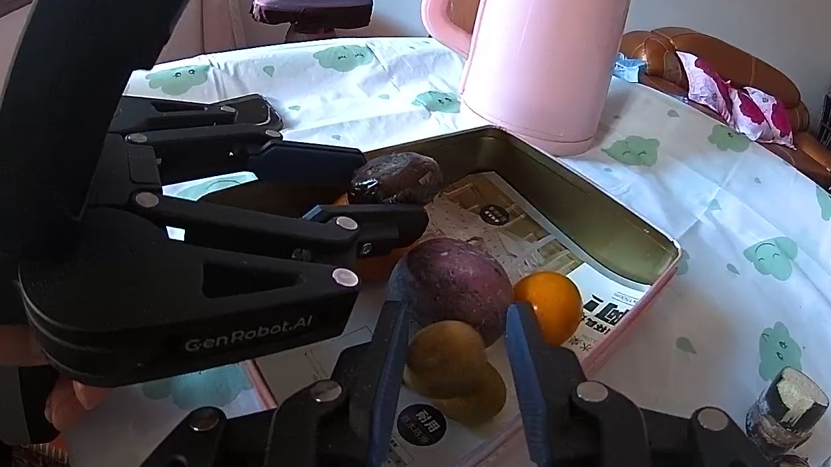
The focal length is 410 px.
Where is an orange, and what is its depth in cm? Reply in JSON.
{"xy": [555, 300], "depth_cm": 16.9}
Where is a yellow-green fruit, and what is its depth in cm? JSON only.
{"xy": [447, 354], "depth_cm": 11.4}
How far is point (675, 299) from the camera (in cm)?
22.5
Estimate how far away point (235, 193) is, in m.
0.168
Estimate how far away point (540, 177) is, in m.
0.260
